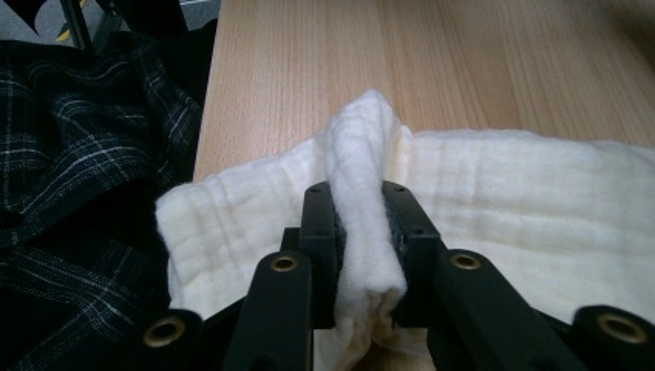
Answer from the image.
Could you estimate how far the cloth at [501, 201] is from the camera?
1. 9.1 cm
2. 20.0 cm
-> 1
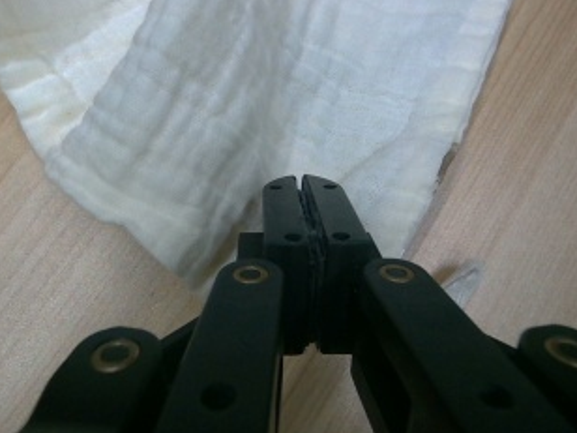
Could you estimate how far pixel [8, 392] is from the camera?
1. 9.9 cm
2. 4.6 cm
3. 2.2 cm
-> 1
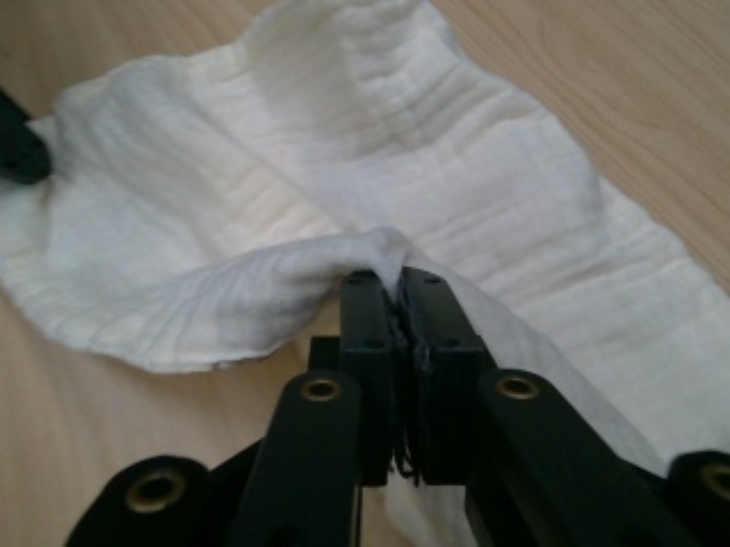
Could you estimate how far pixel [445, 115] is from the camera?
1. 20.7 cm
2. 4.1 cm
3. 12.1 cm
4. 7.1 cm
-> 1
